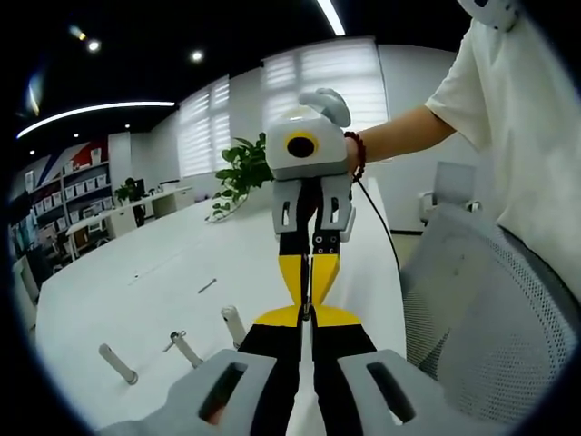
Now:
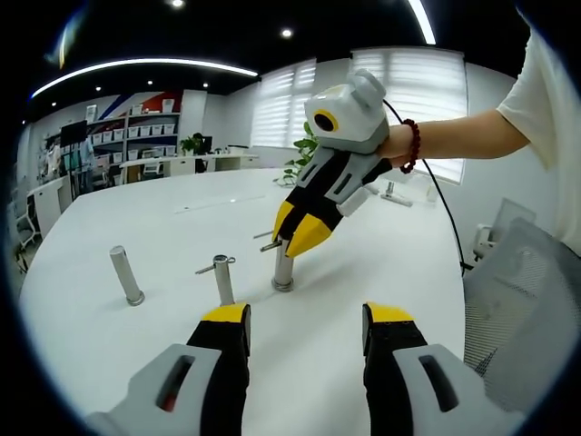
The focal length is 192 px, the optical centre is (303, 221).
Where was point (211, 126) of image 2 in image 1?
[140, 168]
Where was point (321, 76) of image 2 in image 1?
[235, 91]
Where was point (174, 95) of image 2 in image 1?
[100, 143]
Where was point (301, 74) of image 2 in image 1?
[216, 94]
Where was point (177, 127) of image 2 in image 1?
[109, 177]
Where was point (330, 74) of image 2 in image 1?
[244, 87]
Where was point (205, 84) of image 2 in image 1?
[127, 125]
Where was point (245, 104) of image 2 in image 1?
[168, 137]
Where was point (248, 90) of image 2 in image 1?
[168, 121]
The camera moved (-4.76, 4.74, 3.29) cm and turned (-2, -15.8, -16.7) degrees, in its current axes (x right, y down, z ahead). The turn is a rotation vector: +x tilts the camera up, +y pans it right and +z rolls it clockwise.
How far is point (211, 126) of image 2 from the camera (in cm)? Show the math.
Same point in image 1: (140, 168)
Lens distortion: too large to triangulate
Depth by eye ≈ 452.1 cm
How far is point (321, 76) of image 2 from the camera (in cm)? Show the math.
Same point in image 1: (235, 91)
Lens distortion: too large to triangulate
Depth by eye ≈ 256.4 cm
